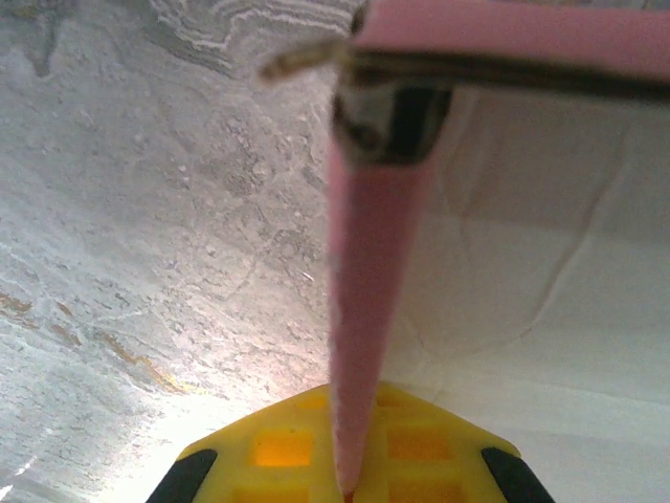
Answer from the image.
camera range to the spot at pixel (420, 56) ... 7.1 cm
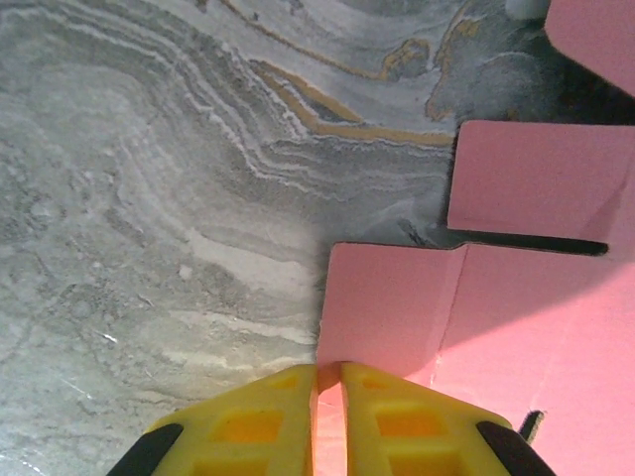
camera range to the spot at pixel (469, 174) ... 8.1 cm
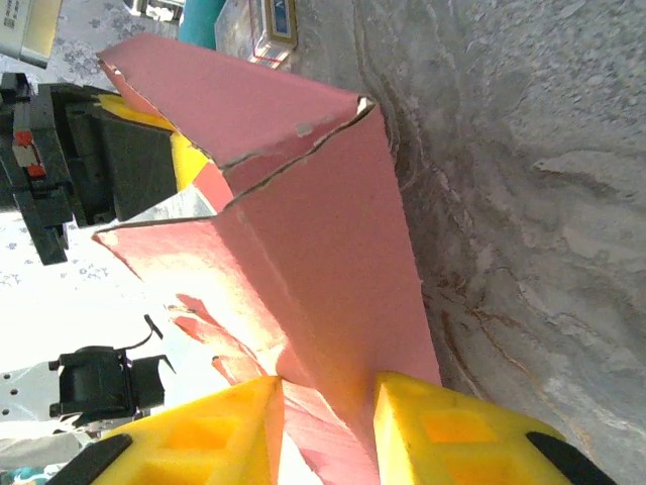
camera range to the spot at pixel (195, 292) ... 8.4 cm
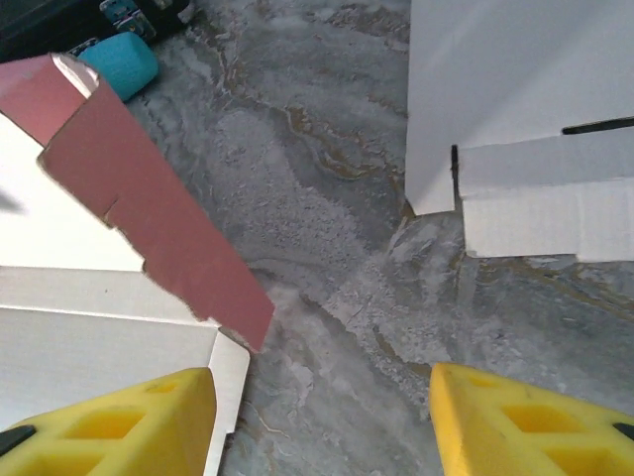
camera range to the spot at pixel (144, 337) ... 21.1 cm
